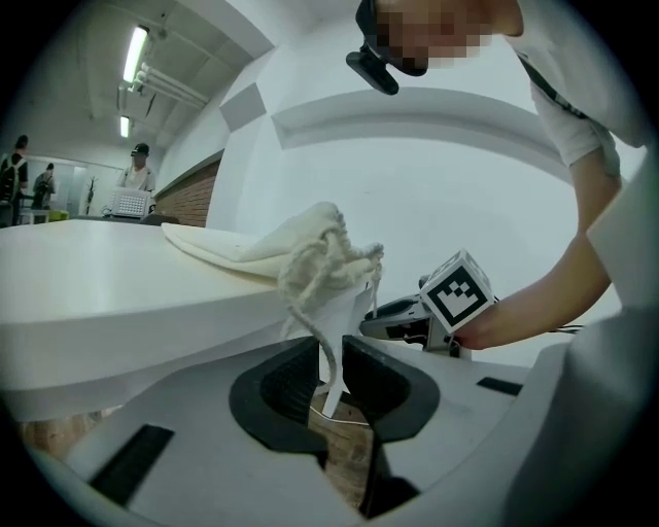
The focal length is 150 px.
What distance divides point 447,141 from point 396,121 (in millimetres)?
249

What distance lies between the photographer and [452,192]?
48.6 cm

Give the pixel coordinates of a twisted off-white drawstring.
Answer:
(328, 351)

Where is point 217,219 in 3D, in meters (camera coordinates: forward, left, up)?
(0.802, 0.661, 0.240)

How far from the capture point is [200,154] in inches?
48.98

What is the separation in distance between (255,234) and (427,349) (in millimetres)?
900

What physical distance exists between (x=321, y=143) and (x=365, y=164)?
29.1 cm

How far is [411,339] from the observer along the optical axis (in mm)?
200

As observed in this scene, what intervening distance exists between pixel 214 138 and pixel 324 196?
152.4 cm

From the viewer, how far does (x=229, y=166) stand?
2.560ft

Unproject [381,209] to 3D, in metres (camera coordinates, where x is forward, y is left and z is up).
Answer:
(0.612, -0.221, 0.210)

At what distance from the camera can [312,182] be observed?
0.748 m

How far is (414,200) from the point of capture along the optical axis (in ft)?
1.819

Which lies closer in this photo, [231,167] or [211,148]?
[231,167]

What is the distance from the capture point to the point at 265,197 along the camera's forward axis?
0.830m

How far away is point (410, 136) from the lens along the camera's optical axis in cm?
53.7

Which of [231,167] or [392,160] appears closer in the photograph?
[392,160]
